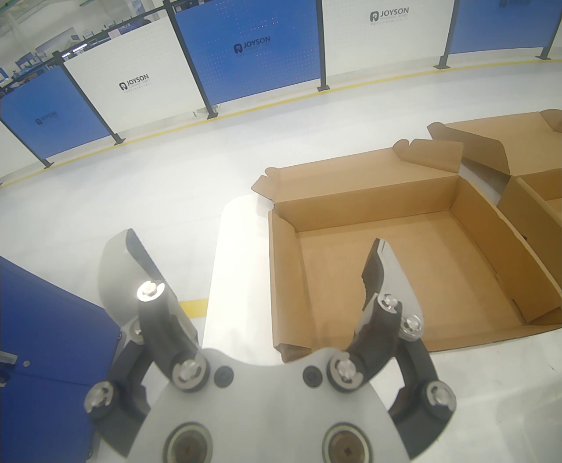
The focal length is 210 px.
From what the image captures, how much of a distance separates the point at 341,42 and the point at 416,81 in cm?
97.1

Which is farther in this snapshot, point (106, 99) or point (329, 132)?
point (106, 99)

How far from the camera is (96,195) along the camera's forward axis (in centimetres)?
224.1

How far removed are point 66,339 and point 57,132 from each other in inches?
150.25

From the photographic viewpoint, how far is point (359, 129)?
1.905 meters

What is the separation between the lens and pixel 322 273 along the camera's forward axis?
33.9 centimetres

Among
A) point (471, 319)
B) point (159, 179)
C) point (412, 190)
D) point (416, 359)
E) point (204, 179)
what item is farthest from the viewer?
point (159, 179)

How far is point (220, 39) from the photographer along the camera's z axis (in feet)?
7.260

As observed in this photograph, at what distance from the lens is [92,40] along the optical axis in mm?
2158

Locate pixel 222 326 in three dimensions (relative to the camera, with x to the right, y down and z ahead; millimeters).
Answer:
(-76, 146, 318)

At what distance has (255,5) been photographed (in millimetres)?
1984

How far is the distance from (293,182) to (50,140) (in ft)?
15.008

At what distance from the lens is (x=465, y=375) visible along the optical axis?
0.224 m

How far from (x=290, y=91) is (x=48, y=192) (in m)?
3.521

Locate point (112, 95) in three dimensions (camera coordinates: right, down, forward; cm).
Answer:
(-214.6, -180.8, 264.9)

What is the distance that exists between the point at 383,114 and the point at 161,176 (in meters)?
2.307

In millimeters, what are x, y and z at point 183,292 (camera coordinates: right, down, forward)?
(-539, 369, 1255)

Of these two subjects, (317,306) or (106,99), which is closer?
(317,306)

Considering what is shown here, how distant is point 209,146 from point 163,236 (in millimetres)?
1262

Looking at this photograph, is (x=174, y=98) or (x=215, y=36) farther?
(x=174, y=98)

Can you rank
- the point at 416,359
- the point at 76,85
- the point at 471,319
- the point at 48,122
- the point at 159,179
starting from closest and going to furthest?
the point at 416,359 → the point at 471,319 → the point at 159,179 → the point at 76,85 → the point at 48,122

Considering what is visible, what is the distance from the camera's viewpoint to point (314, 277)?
0.336 meters

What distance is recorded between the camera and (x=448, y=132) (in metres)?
0.428
